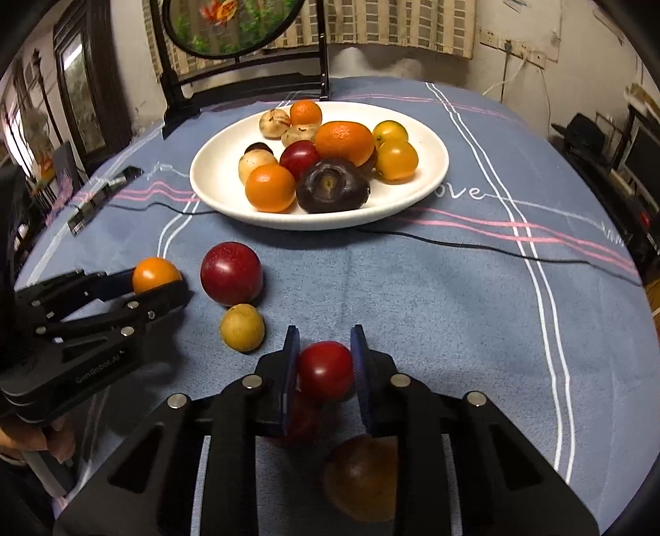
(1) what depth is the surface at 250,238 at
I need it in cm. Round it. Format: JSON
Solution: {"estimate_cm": 19}
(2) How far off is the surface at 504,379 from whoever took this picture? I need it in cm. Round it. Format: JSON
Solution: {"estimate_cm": 11}
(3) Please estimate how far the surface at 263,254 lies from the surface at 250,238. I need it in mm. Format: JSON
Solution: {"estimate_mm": 22}
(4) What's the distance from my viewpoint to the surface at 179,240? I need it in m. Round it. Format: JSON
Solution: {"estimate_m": 0.20}
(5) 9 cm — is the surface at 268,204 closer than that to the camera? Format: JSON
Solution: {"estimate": false}
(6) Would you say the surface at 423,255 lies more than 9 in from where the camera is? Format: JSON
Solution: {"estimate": false}
